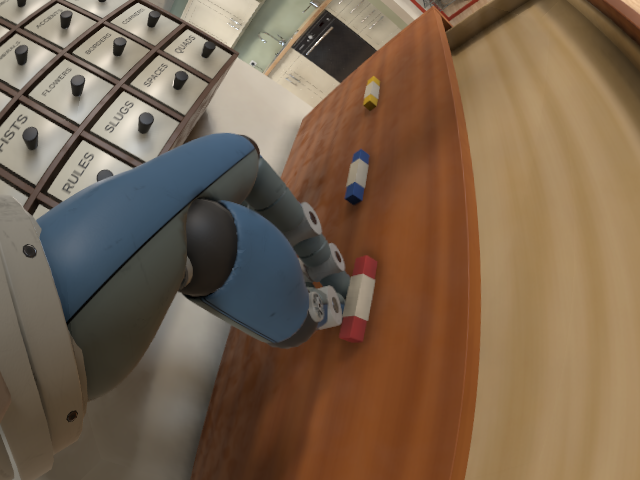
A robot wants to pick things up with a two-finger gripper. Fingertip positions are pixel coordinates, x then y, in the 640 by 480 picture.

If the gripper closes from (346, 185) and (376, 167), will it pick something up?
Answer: Yes

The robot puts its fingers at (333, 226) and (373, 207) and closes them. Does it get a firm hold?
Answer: No

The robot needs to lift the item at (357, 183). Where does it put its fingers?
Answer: [[354, 208], [366, 149]]

